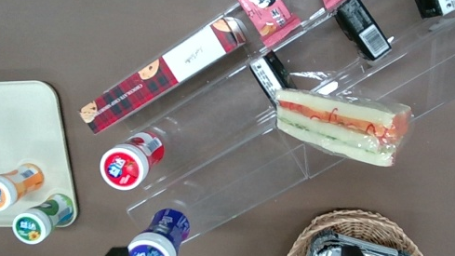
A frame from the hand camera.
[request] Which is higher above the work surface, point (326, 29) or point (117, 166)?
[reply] point (117, 166)
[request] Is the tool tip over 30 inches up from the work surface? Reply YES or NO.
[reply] NO
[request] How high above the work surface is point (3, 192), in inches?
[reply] 3 inches
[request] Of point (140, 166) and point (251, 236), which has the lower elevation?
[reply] point (251, 236)
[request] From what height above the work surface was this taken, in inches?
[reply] 22 inches
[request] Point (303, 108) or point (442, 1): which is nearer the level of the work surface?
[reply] point (442, 1)
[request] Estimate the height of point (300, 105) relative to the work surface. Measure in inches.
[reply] 7 inches
